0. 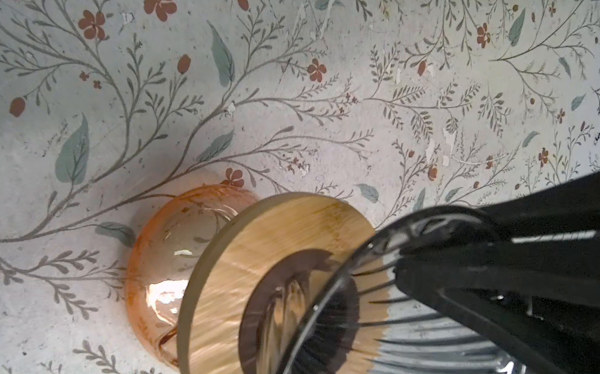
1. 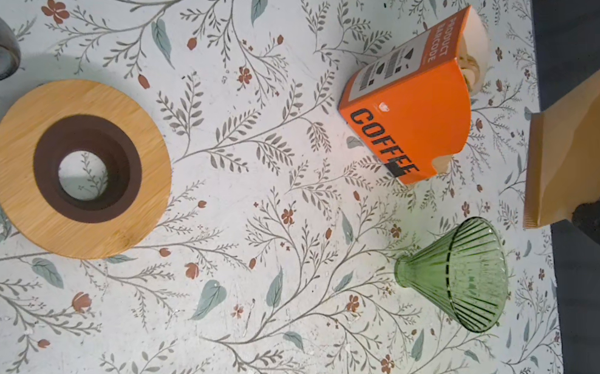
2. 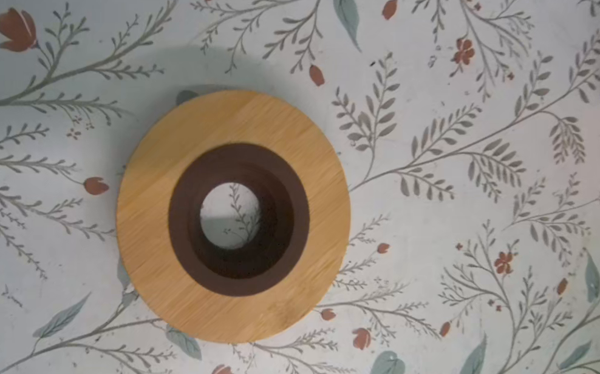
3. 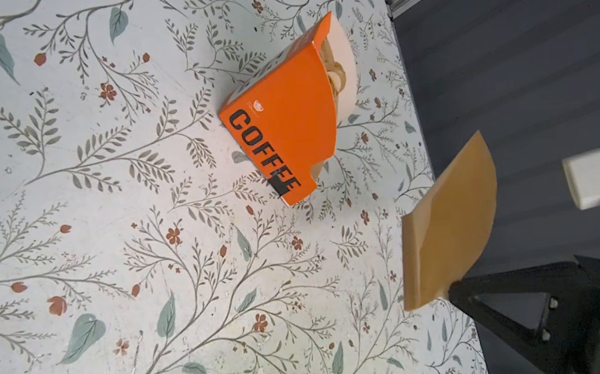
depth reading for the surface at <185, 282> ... 31 cm.
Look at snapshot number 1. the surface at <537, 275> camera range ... 61 cm.
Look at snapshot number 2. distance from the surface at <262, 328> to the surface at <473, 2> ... 19 cm.
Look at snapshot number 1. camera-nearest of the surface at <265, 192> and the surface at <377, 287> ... The surface at <265, 192>.
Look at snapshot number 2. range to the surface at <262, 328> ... 17 cm.
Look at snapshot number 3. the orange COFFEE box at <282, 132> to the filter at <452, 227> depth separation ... 5 cm.
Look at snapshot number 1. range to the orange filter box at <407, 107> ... 36 cm.
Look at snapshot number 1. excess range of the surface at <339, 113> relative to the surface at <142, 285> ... 13 cm.
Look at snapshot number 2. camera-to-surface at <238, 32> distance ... 19 cm.
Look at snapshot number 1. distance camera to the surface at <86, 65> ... 26 cm.
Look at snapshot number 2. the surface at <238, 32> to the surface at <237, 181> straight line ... 6 cm.
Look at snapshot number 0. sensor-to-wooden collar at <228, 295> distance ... 14 cm.
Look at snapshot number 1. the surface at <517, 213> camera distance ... 59 cm.
